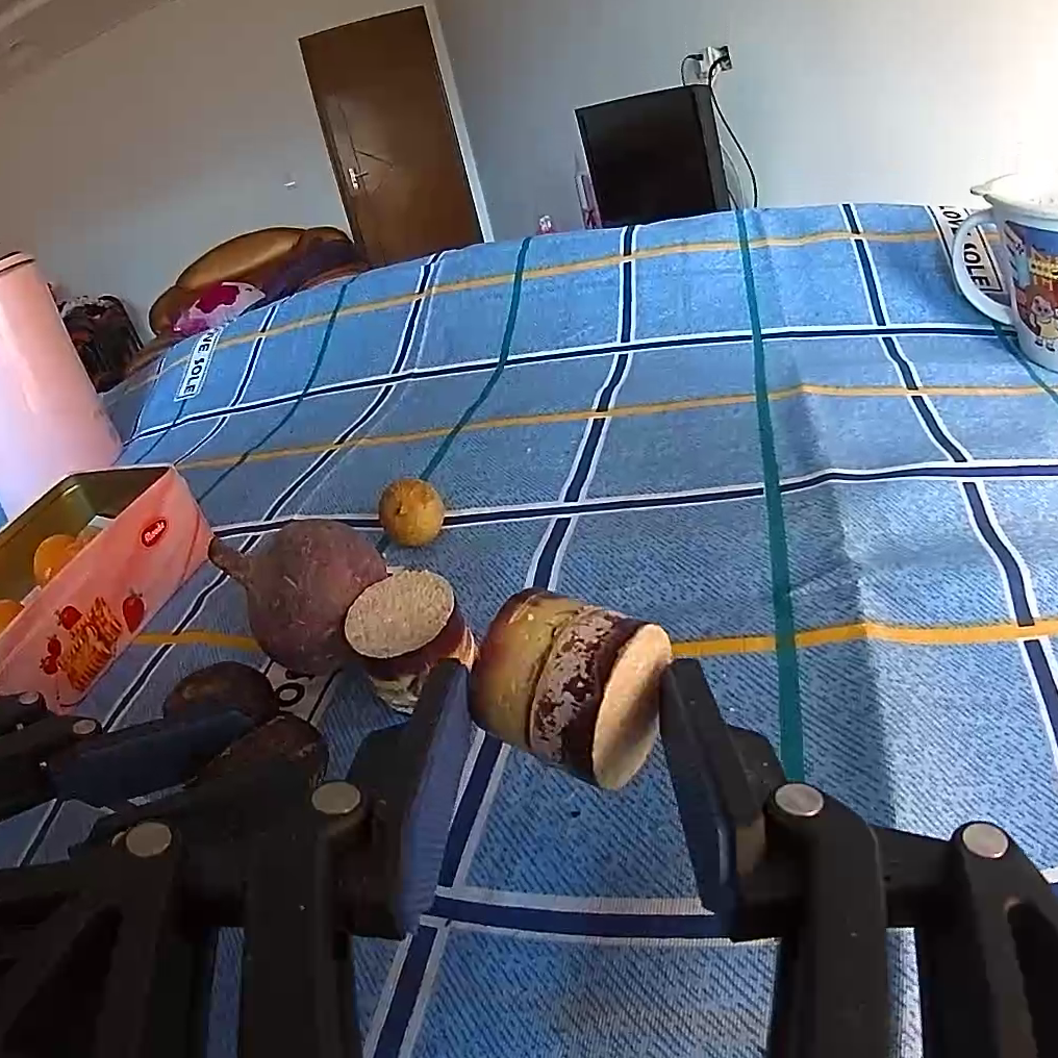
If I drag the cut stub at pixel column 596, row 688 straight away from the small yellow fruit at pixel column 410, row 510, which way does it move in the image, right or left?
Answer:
Right
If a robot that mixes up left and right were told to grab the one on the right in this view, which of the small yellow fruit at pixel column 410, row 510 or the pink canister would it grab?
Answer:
The pink canister
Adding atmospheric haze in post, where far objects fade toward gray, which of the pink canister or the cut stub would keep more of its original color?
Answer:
The cut stub
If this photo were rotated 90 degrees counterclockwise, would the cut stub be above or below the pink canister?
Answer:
Above
